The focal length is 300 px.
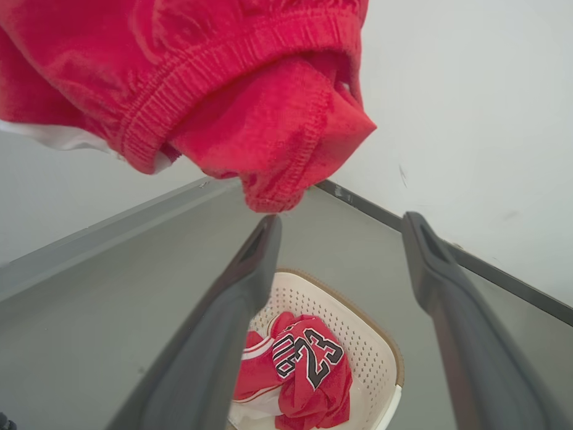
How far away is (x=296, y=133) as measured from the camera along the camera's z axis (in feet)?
0.447

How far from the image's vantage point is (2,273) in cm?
76.8

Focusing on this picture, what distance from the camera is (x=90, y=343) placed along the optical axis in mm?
662

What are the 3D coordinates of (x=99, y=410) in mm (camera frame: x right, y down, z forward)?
(-331, 347, 556)

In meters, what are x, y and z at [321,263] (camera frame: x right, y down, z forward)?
(0.096, 0.128, 0.807)

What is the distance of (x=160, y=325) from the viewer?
0.681 m

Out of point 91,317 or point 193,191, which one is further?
point 193,191

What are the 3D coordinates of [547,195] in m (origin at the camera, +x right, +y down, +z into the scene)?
(0.529, -0.042, 0.555)

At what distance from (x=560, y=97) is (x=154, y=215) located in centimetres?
97.7

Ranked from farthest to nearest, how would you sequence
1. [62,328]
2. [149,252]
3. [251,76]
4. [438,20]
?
1. [149,252]
2. [62,328]
3. [438,20]
4. [251,76]

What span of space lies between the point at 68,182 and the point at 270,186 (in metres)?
0.778

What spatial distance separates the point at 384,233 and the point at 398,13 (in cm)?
54.3

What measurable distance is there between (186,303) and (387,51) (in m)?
0.745

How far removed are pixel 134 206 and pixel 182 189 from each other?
0.133m

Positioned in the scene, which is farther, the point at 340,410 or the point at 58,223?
the point at 58,223

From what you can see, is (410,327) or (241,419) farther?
(410,327)

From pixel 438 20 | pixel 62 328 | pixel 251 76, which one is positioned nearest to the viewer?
pixel 251 76

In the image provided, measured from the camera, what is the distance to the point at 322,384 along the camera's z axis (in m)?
0.497

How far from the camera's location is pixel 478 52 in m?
0.568

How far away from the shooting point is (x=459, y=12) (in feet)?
1.870

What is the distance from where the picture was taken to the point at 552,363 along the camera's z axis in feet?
1.803

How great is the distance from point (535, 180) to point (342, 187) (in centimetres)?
53.5

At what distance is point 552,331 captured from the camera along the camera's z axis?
60.4cm
